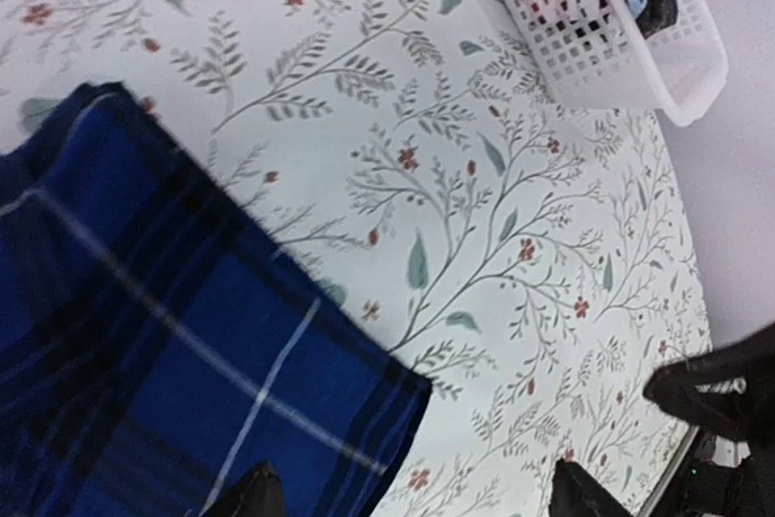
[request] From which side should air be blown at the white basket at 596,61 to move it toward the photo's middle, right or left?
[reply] right
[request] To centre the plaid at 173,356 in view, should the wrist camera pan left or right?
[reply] left
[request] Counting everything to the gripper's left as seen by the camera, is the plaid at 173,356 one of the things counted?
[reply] yes
